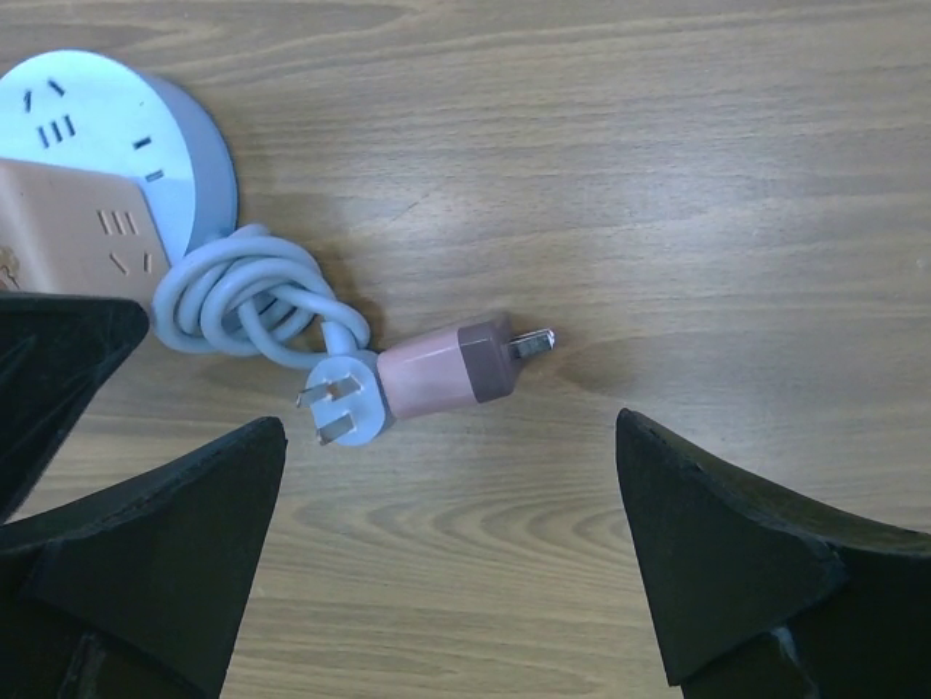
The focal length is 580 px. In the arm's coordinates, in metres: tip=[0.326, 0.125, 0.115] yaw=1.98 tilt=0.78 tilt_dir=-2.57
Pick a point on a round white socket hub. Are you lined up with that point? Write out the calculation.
Round white socket hub: pixel (79, 109)
Going straight down, the gripper lands at: (475, 395)
Gap right in the image: about -0.148 m
Gap up in the image: about 0.103 m
Image right, in the arm's axes = (cos(yaw), sin(yaw)) = (cos(1.98), sin(1.98)) = (-0.398, 0.917)
Image up, in the arm's axes = (-sin(yaw), cos(yaw)) = (-0.917, -0.398)
Move = gap right * image right + gap up * image up = -0.148 * (-0.398, 0.917) + 0.103 * (-0.917, -0.398) = (-0.036, -0.177) m
New position = tip + move = (0.326, 0.125) + (-0.036, -0.177) = (0.290, -0.052) m
Distance to move = sqrt((-0.036)^2 + (-0.177)^2) = 0.181 m
Lined up (within 0.02 m)? 0.181 >= 0.02, so no
